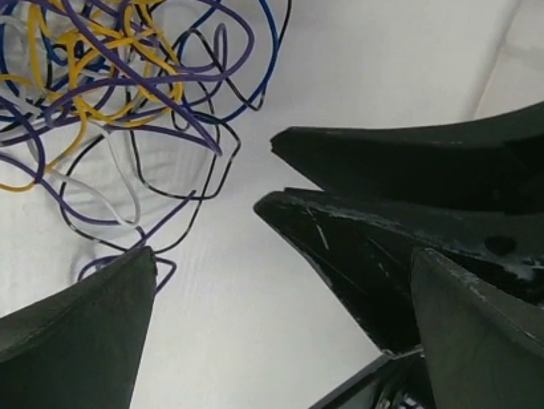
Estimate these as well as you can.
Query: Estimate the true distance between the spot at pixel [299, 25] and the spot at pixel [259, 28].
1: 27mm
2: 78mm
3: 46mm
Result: 1: 27mm
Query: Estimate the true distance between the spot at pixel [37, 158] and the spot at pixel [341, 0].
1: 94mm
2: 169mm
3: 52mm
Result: 2: 169mm
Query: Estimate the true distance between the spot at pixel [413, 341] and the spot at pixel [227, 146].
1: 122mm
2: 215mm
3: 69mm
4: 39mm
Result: 1: 122mm
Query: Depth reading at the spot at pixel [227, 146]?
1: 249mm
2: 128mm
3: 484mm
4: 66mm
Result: 1: 249mm
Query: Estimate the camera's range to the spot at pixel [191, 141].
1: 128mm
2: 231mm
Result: 2: 231mm
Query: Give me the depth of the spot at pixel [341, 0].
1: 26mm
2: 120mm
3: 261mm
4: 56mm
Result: 3: 261mm
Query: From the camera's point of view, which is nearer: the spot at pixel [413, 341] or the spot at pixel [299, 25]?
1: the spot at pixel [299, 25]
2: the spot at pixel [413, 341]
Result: 2: the spot at pixel [413, 341]
